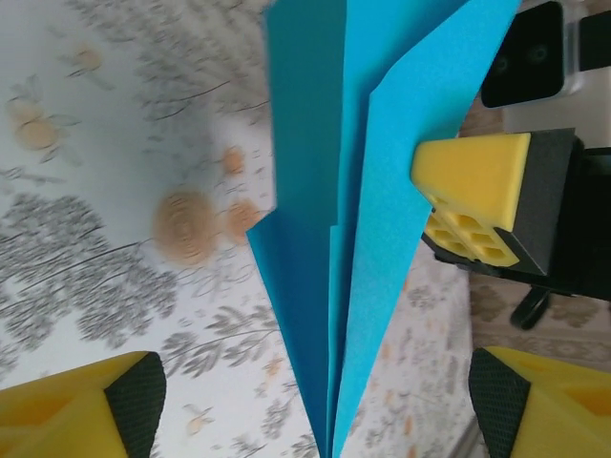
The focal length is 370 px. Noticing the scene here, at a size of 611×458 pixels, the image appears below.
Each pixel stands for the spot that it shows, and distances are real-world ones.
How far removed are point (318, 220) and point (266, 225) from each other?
0.074 feet

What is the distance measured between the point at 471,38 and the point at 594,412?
4.70 inches

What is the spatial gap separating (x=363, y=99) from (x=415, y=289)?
0.389m

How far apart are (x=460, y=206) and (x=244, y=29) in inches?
7.79

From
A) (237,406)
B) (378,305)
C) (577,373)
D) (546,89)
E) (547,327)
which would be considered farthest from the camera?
(547,327)

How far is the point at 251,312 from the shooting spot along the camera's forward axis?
23.4 cm

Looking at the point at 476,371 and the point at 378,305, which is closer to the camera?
the point at 476,371

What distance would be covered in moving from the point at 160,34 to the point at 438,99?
0.150 m

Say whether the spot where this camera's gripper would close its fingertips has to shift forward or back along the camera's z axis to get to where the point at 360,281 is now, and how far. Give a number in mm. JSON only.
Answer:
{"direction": "forward", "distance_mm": 28}

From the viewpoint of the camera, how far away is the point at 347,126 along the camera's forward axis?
0.377 ft

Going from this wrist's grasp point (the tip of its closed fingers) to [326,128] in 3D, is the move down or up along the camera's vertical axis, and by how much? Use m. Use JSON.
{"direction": "up", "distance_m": 0.066}

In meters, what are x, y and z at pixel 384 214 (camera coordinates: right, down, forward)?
(0.025, -0.005, 0.124)

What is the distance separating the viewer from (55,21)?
15.4 cm

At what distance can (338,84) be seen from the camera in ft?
0.373

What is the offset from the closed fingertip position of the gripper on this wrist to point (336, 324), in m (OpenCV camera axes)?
(0.007, -0.003, 0.028)

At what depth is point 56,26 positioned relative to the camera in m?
0.154

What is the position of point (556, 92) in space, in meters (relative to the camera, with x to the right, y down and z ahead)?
(0.112, -0.062, 0.167)

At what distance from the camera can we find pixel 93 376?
0.076 m

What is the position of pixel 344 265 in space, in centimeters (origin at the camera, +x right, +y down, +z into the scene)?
(1.1, 1.2, 12.1)

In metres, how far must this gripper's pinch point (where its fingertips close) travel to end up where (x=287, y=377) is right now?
0.178

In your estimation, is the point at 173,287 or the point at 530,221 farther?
the point at 173,287

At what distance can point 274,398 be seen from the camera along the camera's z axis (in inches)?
9.65

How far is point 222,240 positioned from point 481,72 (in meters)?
0.155

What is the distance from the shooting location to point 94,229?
0.160 m

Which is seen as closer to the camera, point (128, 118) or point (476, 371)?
point (476, 371)

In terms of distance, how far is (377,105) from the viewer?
117 millimetres

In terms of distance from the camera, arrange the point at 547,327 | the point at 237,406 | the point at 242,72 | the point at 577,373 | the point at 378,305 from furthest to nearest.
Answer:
1. the point at 547,327
2. the point at 242,72
3. the point at 237,406
4. the point at 378,305
5. the point at 577,373
